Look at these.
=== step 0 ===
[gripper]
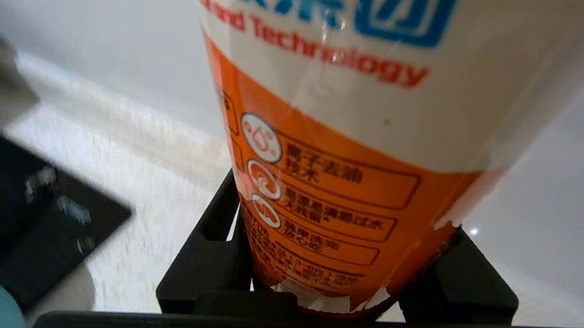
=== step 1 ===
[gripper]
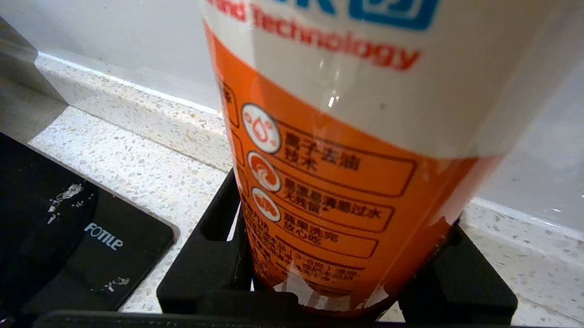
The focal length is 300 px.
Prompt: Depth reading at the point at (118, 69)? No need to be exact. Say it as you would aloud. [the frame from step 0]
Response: twenty-six centimetres

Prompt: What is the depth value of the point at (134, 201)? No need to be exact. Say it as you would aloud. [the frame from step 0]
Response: twenty-six centimetres

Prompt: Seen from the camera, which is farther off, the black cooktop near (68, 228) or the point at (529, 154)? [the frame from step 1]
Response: the black cooktop near (68, 228)

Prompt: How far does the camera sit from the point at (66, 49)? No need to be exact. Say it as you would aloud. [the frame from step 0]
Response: twenty-eight centimetres

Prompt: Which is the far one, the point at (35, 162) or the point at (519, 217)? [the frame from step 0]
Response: the point at (35, 162)

